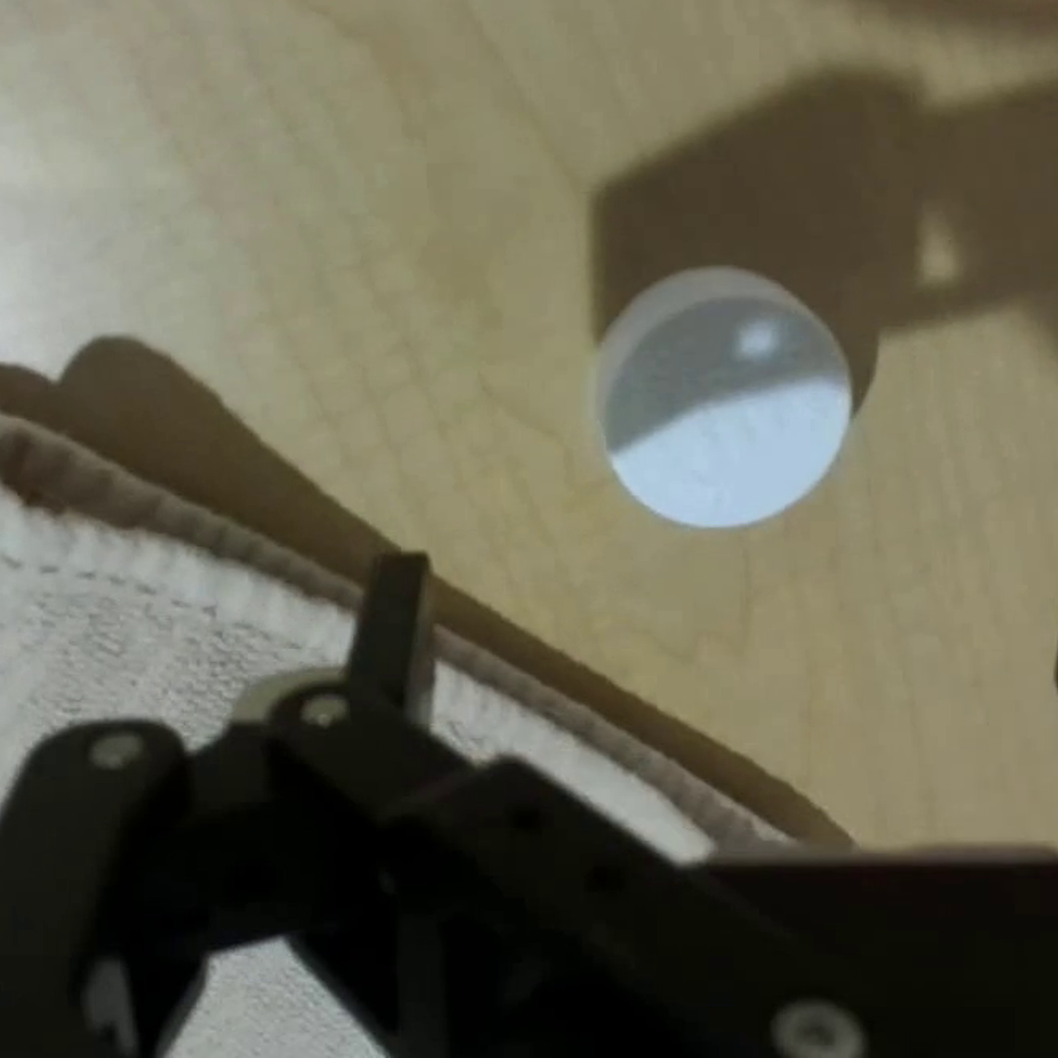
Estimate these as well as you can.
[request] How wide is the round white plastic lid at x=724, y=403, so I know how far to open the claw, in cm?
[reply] The round white plastic lid at x=724, y=403 is approximately 4.3 centimetres in width.
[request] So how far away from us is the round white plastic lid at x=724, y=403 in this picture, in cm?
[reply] The round white plastic lid at x=724, y=403 lies at roughly 20.1 centimetres from the camera.
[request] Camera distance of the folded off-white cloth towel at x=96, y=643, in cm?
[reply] The camera is separated from the folded off-white cloth towel at x=96, y=643 by 20.3 centimetres.
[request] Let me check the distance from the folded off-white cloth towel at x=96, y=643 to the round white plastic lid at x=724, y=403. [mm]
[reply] The folded off-white cloth towel at x=96, y=643 and the round white plastic lid at x=724, y=403 are 116 millimetres apart.
